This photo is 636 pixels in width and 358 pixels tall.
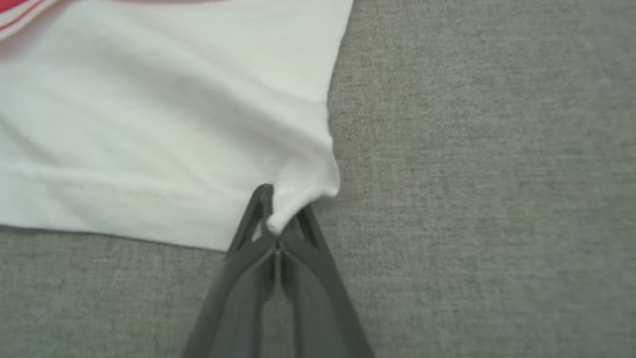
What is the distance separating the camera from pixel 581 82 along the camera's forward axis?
0.385 feet

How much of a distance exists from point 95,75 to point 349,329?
10.3 cm

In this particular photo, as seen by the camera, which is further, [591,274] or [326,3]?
[326,3]

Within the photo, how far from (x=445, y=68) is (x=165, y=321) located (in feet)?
0.36

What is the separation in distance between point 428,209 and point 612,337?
0.160 feet

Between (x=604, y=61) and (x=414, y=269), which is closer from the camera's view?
(x=414, y=269)

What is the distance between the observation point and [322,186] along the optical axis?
0.311 ft

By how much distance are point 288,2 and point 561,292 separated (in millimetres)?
114

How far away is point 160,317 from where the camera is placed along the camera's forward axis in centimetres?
8.7

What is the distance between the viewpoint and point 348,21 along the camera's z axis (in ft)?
0.40

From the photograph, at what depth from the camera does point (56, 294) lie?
0.09m

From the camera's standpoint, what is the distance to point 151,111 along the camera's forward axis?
10.2 centimetres

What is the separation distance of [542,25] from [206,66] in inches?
4.33

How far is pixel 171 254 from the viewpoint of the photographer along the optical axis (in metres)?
0.09

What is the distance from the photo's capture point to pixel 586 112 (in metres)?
0.11

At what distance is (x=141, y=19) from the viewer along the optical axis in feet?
0.35

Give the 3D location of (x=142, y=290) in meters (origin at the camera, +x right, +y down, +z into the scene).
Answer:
(-0.045, 0.029, 0.089)

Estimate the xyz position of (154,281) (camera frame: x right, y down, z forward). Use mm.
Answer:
(-42, 27, 89)

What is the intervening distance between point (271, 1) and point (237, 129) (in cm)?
5.1

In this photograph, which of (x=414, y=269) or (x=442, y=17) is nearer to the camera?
(x=414, y=269)

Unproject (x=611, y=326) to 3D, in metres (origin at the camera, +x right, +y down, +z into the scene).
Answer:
(0.067, 0.034, 0.092)
